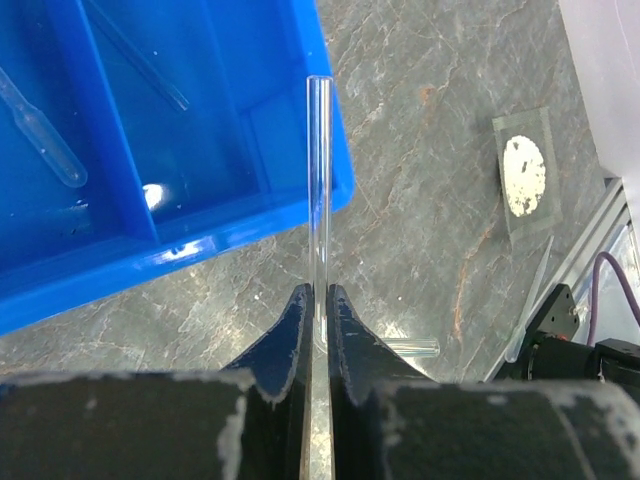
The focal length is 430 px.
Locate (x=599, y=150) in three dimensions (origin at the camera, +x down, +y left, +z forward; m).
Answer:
(-0.118, -0.368, 0.559)

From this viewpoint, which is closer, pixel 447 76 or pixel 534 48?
pixel 447 76

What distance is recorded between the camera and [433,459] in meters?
0.031

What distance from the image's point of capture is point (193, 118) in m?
0.243

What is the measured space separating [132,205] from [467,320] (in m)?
0.323

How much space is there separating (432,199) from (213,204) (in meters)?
0.198

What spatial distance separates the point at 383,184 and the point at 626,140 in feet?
1.359

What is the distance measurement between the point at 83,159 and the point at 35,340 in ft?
0.297

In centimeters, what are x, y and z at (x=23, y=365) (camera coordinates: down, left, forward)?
(6.0, 14.2, 20.7)

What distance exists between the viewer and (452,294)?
39.2cm

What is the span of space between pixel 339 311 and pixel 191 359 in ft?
0.556

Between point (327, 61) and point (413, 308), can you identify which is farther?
point (413, 308)

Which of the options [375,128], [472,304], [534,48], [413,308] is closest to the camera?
[375,128]

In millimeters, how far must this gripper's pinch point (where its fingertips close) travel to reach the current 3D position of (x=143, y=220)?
84

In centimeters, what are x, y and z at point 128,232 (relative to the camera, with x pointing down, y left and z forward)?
(-0.4, 9.4, 21.3)

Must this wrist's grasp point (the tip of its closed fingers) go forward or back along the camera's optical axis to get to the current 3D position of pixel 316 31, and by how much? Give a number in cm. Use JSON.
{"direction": "forward", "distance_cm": 4.4}

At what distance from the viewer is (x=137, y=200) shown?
0.587 feet

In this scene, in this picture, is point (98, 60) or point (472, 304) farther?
point (472, 304)

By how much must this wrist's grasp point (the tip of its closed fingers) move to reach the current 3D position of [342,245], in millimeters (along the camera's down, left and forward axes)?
(-15, -16, 166)

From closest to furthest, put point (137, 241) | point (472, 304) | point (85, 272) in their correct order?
point (85, 272) → point (137, 241) → point (472, 304)

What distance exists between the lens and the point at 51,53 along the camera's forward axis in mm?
201

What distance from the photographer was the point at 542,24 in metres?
0.458

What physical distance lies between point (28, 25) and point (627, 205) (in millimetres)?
711

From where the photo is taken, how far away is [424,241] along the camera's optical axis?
0.365 m

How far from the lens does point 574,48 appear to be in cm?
50.4

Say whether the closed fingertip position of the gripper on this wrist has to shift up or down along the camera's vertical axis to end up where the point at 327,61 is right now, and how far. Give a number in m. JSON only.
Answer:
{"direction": "up", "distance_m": 0.100}

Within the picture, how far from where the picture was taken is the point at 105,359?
22.7 centimetres
